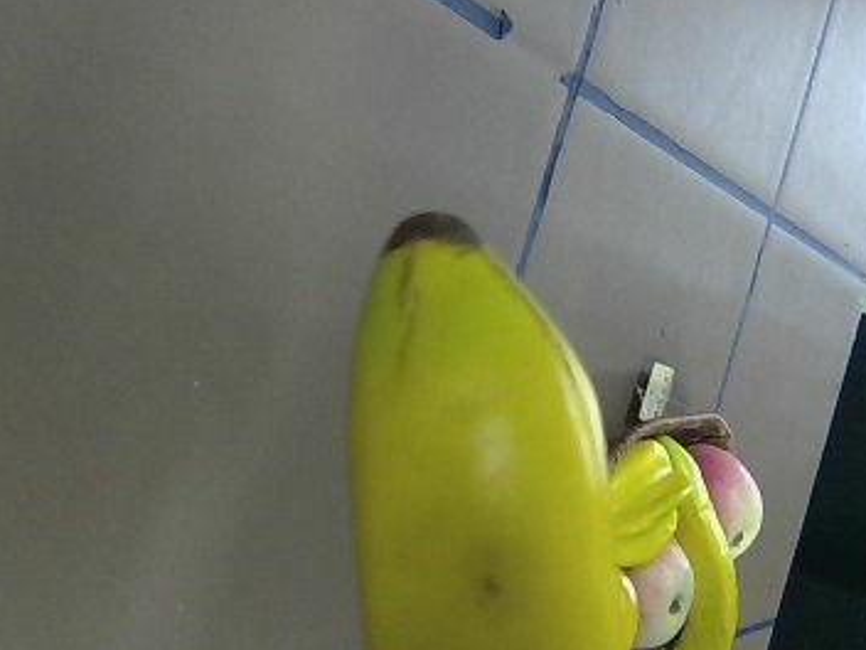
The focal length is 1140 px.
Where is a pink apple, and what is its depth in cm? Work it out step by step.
Pixel: (731, 486)
Opposite edges: (715, 447), (752, 541)
Size in the image = sqrt((752 - 715)^2 + (541 - 447)^2) = 101 px
Physical size ≈ 7.3 cm
Distance = focal length * physical size / size in the image = 1140 * 7.3 / 101 = 82.4 cm
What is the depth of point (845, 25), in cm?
104.8
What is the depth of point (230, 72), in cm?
44.2
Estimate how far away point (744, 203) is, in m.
0.932
